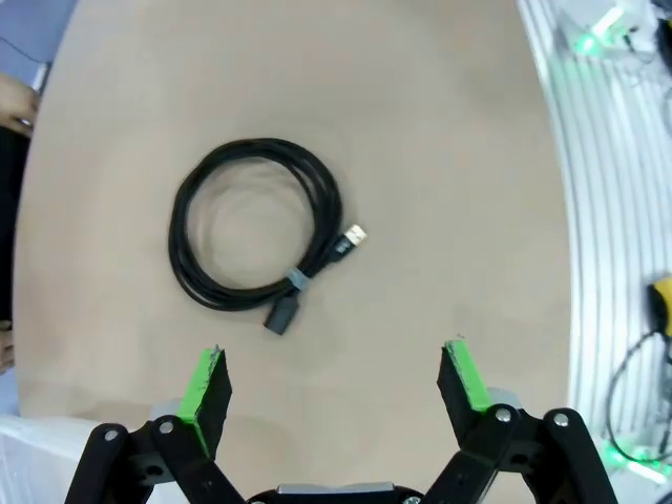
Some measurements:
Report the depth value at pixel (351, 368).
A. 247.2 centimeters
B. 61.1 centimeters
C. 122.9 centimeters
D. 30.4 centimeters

D. 30.4 centimeters

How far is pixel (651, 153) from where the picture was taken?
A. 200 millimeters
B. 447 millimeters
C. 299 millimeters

B. 447 millimeters

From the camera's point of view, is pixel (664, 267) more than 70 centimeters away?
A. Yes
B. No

B. No

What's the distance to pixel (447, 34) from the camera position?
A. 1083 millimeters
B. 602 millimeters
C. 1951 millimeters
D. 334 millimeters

D. 334 millimeters

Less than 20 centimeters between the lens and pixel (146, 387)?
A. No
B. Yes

A. No

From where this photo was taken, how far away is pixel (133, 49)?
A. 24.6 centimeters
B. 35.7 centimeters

B. 35.7 centimeters

